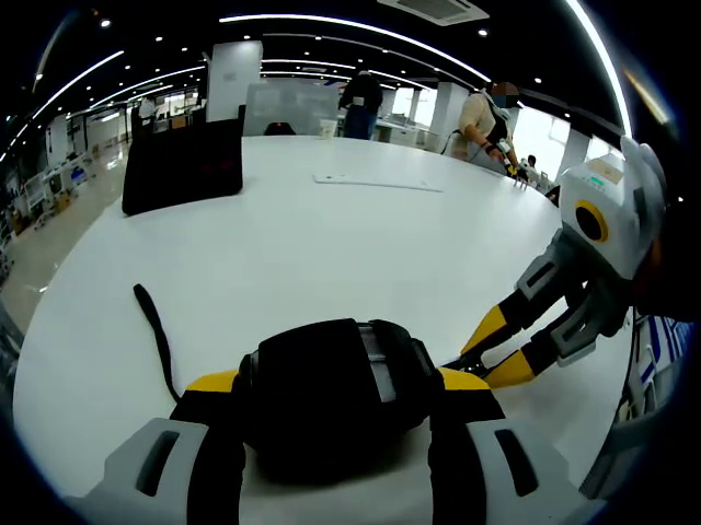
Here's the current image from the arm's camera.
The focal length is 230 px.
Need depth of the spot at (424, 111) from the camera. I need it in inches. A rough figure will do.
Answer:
Approx. 195 in.
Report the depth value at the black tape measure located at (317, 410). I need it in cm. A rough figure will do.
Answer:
Approx. 6 cm.
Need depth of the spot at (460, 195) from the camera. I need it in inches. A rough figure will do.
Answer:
Approx. 21 in.
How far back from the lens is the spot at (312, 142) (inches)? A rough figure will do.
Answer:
Approx. 30 in.
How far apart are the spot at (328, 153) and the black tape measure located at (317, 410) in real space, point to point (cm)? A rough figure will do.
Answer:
Approx. 69 cm.
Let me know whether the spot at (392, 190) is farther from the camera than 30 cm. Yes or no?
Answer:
Yes.
